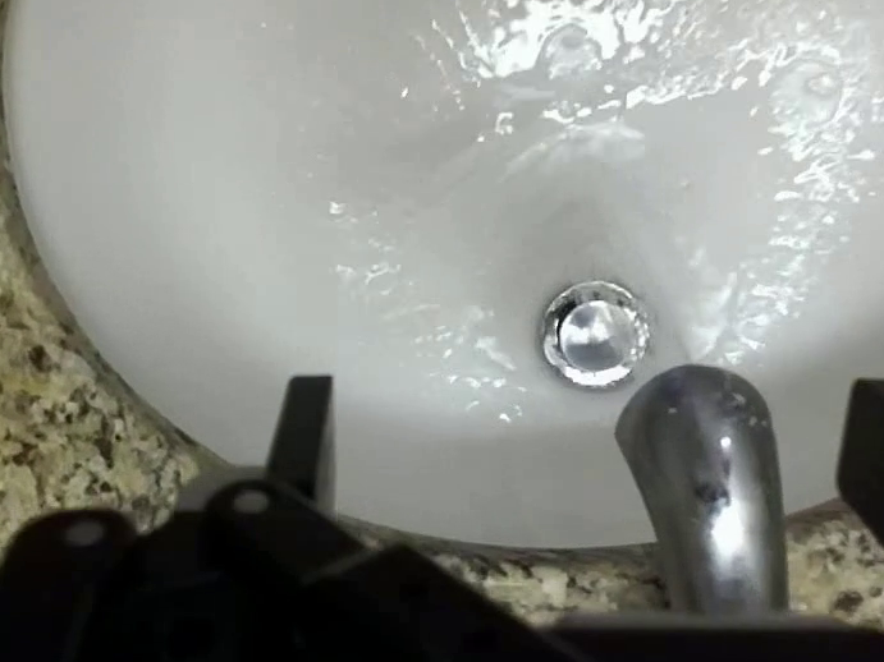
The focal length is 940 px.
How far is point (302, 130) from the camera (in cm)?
32.0
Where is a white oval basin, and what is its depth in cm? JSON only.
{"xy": [797, 79], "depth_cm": 30.2}
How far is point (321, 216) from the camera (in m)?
0.325
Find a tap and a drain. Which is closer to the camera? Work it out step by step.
Tap: pixel (695, 421), depth ≈ 24.8 cm
Drain: pixel (592, 329), depth ≈ 32.1 cm
Compare the depths: 24.8 < 32.1
Answer: tap
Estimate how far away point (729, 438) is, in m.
0.246
